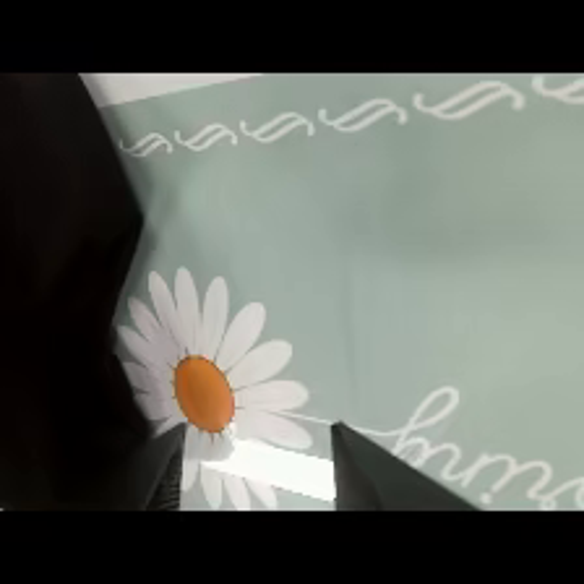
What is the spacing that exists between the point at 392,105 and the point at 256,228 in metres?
0.073

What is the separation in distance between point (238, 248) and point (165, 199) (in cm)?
4.6

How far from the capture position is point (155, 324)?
299 millimetres

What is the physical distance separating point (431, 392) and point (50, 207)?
19.5 centimetres

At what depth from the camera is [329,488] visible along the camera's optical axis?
260mm

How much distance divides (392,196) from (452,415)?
81 millimetres

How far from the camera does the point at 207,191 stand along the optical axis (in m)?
0.255

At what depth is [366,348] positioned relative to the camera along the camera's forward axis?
229 mm

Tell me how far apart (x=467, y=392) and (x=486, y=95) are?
0.319 ft

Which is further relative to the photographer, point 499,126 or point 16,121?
point 16,121

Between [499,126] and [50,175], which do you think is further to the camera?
[50,175]

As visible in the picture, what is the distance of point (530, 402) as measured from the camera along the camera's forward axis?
19.7 cm

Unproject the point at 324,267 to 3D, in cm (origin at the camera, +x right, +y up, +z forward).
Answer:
(2.7, 2.2, 23.0)

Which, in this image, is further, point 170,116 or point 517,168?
point 170,116

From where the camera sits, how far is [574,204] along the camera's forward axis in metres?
0.173

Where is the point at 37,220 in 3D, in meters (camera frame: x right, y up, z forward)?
(-0.106, 0.051, 0.293)

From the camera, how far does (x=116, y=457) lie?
0.323 m

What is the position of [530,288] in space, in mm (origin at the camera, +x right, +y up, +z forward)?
(86, 11, 187)

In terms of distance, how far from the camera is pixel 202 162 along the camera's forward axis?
0.253 meters

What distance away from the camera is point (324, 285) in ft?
0.763

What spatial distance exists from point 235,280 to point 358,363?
2.56 inches
